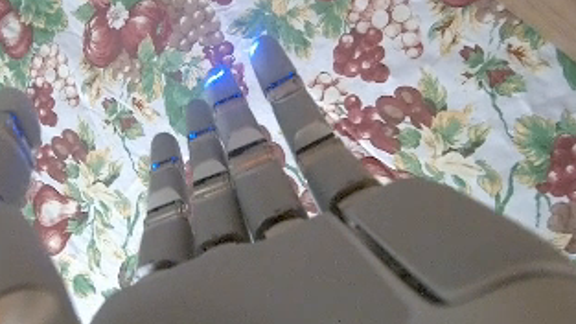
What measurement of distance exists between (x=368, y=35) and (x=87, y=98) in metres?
0.354

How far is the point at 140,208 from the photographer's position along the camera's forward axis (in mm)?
508

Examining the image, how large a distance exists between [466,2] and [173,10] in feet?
1.058

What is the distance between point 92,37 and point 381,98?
36.3 centimetres

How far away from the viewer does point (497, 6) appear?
47.2cm

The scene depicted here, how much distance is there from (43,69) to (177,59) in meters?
0.197

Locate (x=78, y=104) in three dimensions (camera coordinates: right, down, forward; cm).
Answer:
(-28.0, -7.1, 50.5)

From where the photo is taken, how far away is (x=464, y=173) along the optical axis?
482 millimetres

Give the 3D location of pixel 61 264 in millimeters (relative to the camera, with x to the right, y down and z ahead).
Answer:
(-313, 131, 526)

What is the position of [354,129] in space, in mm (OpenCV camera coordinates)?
(69, -34, 482)

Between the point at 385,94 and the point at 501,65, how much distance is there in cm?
11.5

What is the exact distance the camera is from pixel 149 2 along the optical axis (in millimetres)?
486

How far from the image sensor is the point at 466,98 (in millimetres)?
477

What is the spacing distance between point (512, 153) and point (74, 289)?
21.54 inches

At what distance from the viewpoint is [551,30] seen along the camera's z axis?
0.449 meters

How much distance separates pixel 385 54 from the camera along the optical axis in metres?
0.473

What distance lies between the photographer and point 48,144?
514 millimetres

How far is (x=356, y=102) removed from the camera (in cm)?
47.8
